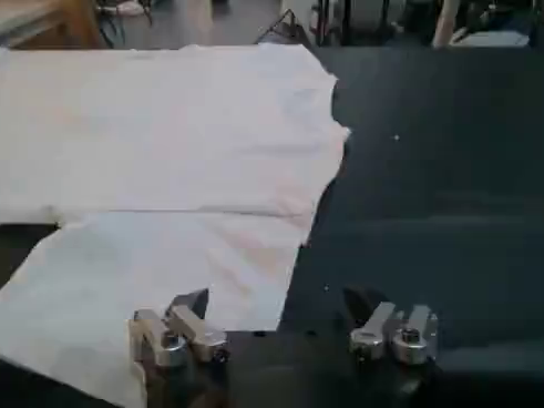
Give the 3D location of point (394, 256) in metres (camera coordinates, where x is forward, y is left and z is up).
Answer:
(0.270, -0.090, -0.039)

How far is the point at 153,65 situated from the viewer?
1.943 feet

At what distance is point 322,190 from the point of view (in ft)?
1.093

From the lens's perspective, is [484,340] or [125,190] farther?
[125,190]

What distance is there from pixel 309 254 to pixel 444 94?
40.9cm

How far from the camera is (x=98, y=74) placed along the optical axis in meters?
0.554

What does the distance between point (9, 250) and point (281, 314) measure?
207mm

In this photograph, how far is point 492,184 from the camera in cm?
36.1

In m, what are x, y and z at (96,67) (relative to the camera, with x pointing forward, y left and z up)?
(0.586, 0.284, 0.221)

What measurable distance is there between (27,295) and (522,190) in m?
0.420

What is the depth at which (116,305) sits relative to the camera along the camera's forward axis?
0.733 feet

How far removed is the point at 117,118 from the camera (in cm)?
44.1

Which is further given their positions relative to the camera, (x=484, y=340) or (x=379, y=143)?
(x=379, y=143)

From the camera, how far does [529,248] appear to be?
28.5 centimetres

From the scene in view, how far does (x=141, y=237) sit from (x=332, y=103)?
33.8 cm

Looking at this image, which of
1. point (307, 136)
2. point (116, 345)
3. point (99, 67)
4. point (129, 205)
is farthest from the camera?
point (99, 67)

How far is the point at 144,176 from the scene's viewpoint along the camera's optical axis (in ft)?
1.117
